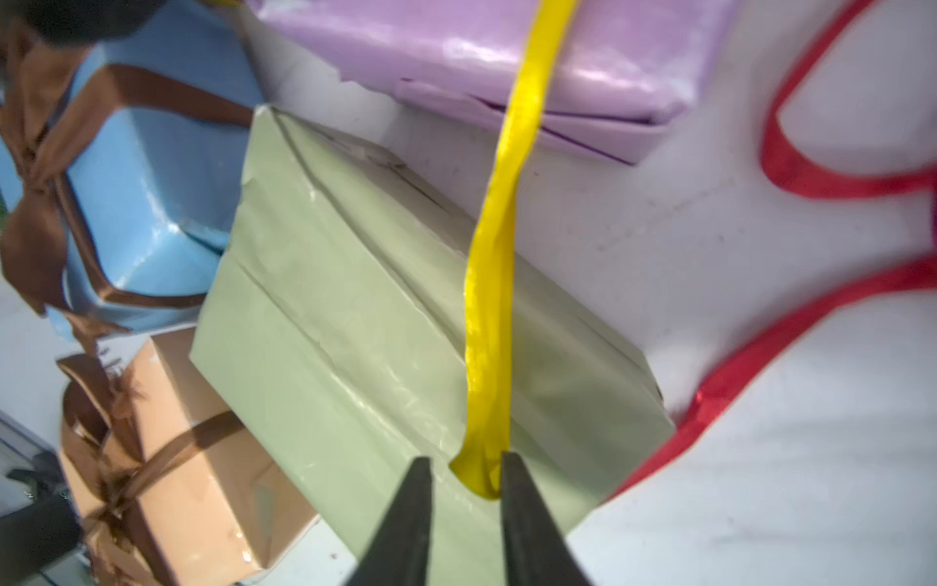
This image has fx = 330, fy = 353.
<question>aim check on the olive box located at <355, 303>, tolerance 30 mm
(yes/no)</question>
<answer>No.</answer>
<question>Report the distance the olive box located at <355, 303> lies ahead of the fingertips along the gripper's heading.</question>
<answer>41 mm.</answer>
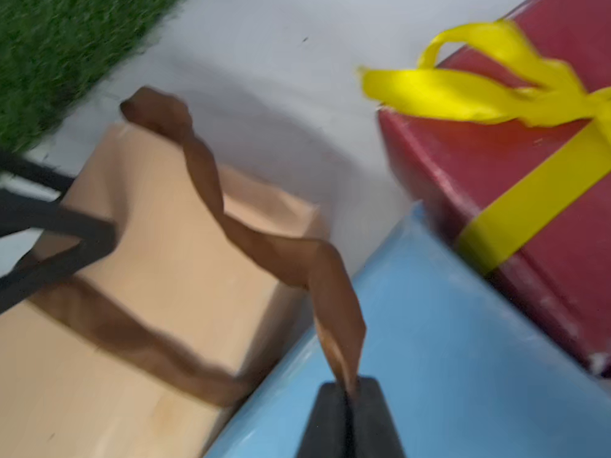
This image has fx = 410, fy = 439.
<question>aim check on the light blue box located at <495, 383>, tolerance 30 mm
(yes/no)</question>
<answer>No.</answer>
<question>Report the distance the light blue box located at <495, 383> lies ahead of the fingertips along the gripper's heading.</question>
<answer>38 mm.</answer>
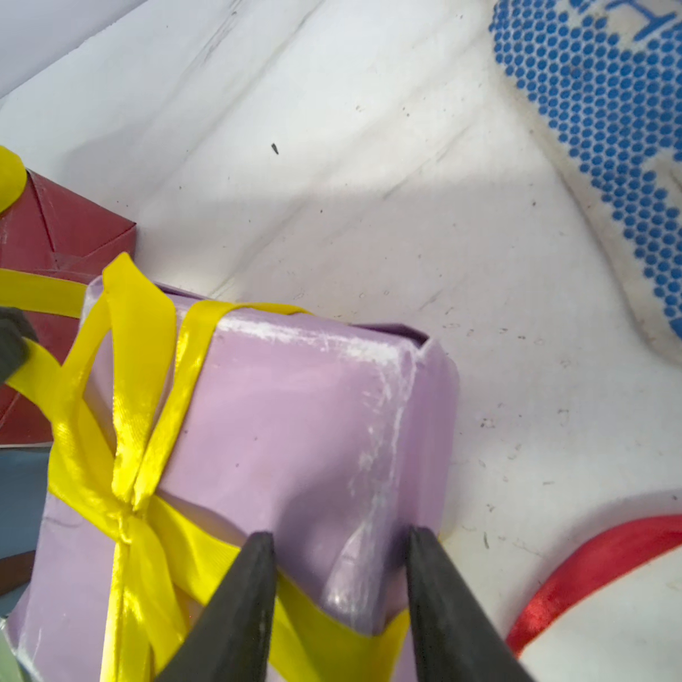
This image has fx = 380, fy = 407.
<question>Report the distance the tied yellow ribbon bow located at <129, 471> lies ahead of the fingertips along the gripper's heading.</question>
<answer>21 mm.</answer>
